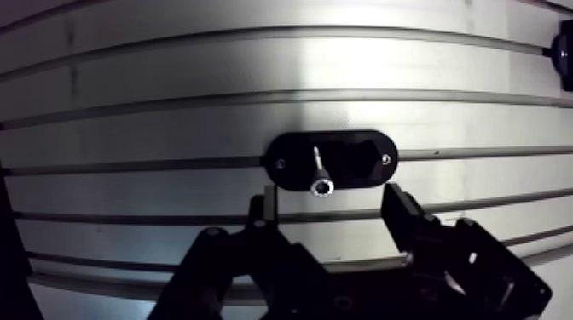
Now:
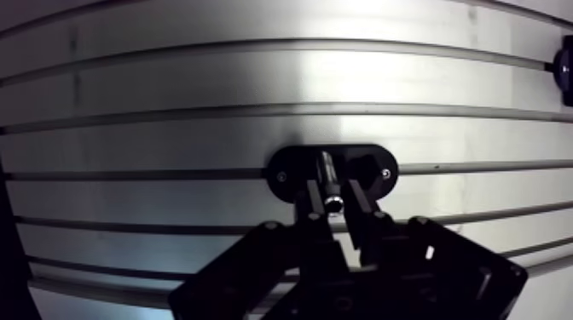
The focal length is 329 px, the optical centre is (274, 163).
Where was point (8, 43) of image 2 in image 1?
[6, 39]
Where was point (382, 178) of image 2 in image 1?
[382, 164]
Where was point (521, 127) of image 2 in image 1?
[520, 112]
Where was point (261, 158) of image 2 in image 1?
[260, 146]
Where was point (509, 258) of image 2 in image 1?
[511, 247]
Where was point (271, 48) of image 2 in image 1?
[270, 36]
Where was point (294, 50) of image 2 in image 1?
[294, 38]
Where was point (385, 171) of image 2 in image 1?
[385, 157]
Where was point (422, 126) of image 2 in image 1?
[421, 111]
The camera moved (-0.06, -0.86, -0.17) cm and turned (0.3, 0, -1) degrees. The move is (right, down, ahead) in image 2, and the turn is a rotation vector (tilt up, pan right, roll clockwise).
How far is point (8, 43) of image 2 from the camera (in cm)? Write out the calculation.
Match in image 1: (6, 39)
Lens distortion: too large to triangulate
Estimated depth ≈ 23.1 cm
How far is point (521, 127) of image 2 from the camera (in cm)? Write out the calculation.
Match in image 1: (520, 112)
Lens distortion: too large to triangulate
Estimated depth ≈ 24.5 cm
